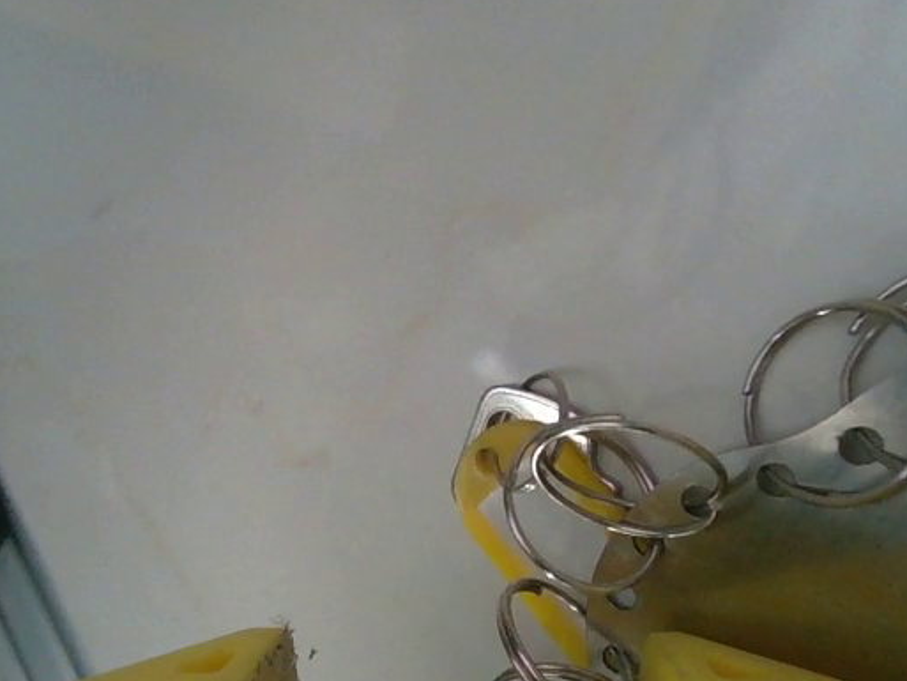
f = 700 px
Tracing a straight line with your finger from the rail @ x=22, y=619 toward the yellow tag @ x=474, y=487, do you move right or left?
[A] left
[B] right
[B] right
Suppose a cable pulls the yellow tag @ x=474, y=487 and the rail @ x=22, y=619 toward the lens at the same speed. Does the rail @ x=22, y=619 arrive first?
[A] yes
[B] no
[B] no
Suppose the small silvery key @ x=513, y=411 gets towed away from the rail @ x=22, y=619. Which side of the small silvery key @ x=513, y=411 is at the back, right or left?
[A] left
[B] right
[A] left
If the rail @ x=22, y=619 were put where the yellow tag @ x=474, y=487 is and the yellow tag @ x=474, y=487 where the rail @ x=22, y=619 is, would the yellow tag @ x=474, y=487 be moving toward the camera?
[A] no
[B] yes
[A] no
